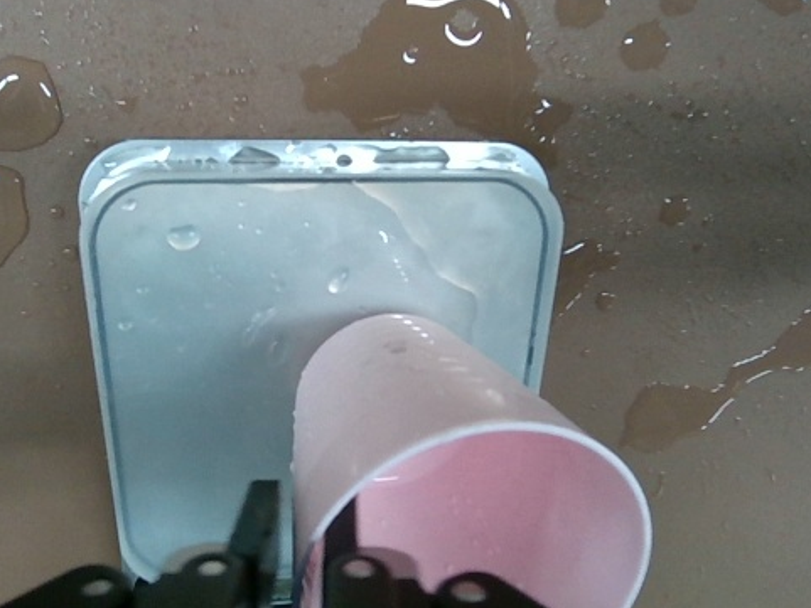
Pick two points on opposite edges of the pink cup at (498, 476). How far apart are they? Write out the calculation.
True size ≈ 7.4 cm
Endpoints: (296, 496), (625, 465)
Size in pixels = sqrt((625 - 296)^2 + (496 - 465)^2) = 330 px
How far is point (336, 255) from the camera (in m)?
0.189
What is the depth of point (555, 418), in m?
0.138
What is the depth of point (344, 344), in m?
0.188
